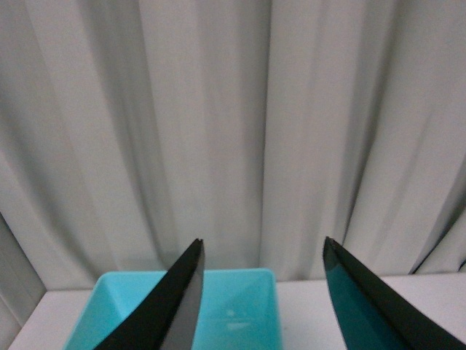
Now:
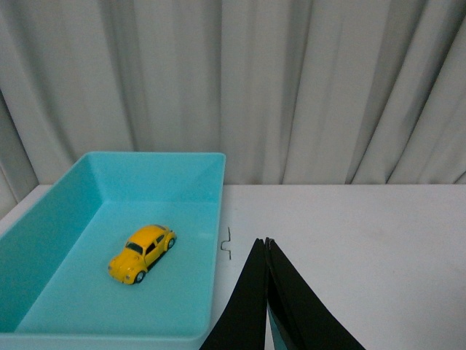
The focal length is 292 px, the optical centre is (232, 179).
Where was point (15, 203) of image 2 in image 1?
[18, 327]
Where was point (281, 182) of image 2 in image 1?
hidden
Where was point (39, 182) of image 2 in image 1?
[47, 289]
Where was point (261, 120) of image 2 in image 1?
[313, 220]
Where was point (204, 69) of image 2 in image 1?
[244, 171]
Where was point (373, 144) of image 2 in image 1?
[449, 236]
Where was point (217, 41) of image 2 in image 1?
[260, 140]
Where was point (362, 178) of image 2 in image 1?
[431, 268]
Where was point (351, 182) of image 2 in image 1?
[416, 271]
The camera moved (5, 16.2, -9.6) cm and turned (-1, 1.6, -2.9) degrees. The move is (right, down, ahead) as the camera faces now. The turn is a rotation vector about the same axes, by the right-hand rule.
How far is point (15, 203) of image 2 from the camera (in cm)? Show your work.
Match in image 1: (18, 327)
Lens distortion: small
With the camera's turn undone = (18, 327) rotated by (1, -1.6, 2.9) degrees = (0, 312)
Disparity in y = 312 − 203 = 109 px
Pixels from centre = 312 − 179 = 133 px
Depth = (focal length × move down − pixels from centre × move ahead) / disparity = (292 × 16.2 − 133 × (-9.6)) / 109 = (4730.4 − (-1276.8)) / 109 = 6007.2 / 109 = 55.1 cm
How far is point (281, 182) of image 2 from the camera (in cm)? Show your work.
Match in image 1: hidden, so can't triangulate
Depth ≈ 60.8 cm
